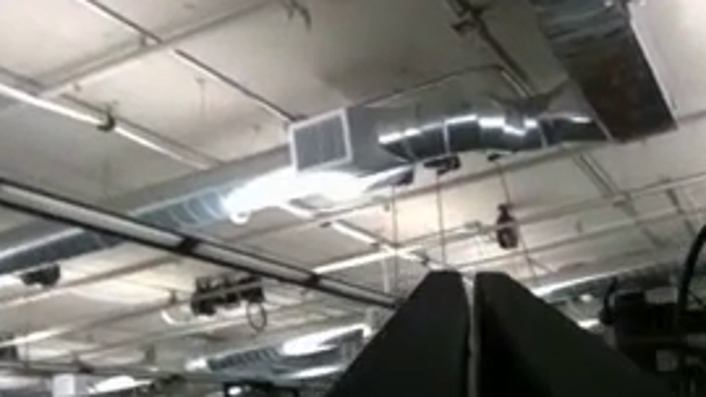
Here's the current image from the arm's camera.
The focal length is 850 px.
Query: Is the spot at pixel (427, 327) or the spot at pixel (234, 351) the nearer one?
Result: The spot at pixel (427, 327), it seems.
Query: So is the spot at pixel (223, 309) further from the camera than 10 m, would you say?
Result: no
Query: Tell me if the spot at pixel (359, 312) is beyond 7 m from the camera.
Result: no
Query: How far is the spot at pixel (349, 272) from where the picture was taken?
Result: Maybe 4.97 m.
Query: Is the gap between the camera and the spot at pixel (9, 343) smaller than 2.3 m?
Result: no
